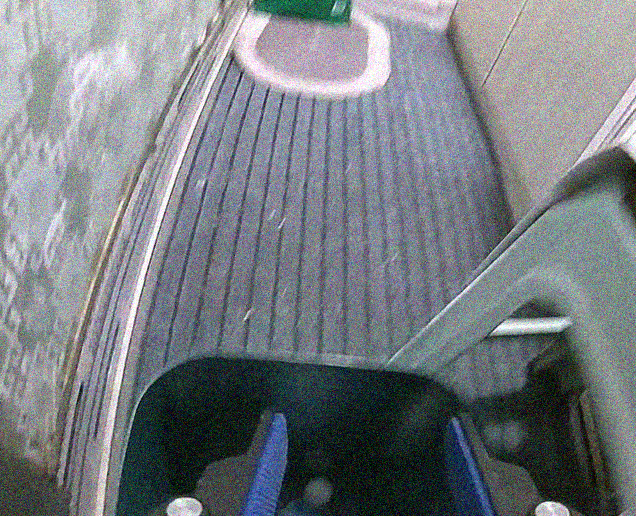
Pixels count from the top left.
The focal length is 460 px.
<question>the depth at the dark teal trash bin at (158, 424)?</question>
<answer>28.0 cm.</answer>
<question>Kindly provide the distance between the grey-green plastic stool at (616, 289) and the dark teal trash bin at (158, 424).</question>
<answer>29.0 cm.</answer>
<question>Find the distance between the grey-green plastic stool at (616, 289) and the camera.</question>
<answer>20.5 cm.</answer>
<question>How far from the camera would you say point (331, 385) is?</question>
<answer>30.5 cm.</answer>
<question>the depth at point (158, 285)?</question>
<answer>62.3 cm.</answer>
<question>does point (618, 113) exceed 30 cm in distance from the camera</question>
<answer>Yep.</answer>
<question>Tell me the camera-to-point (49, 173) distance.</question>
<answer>31.6 cm.</answer>
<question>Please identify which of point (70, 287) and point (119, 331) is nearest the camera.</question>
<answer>Point (70, 287).</answer>
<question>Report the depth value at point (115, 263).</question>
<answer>49.7 cm.</answer>
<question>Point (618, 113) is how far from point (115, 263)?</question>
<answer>69.3 cm.</answer>
